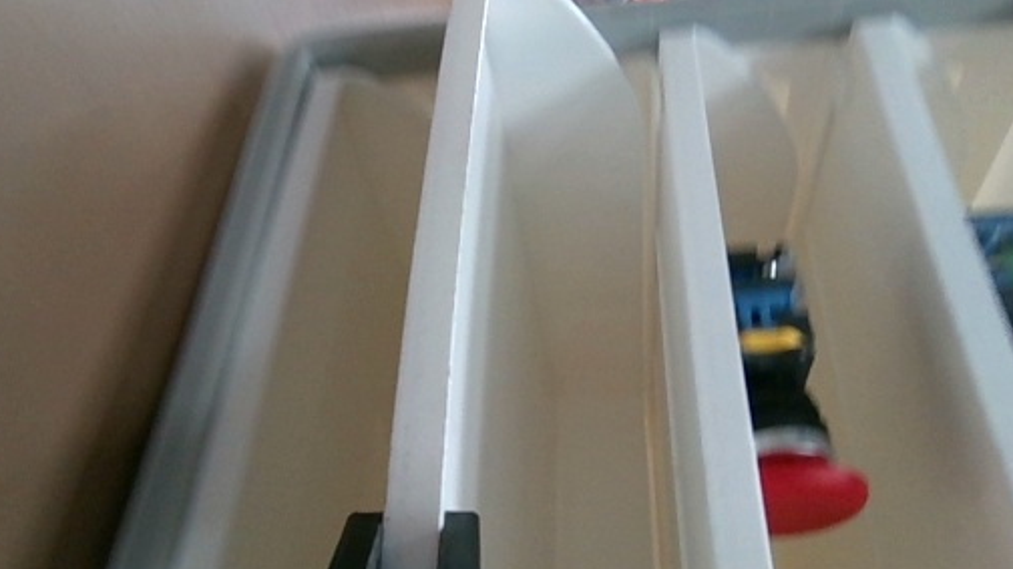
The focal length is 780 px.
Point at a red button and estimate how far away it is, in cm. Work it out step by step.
Location: (813, 495)
Opposite edges: (811, 455), (819, 529)
Size in the image = sqrt((819 - 811)^2 + (529 - 455)^2) = 74 px
Physical size ≈ 1.8 cm
Depth = focal length * physical size / size in the image = 780 * 1.8 / 74 = 19.0 cm
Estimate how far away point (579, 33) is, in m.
0.267
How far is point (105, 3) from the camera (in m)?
0.203
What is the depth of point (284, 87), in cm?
29.3
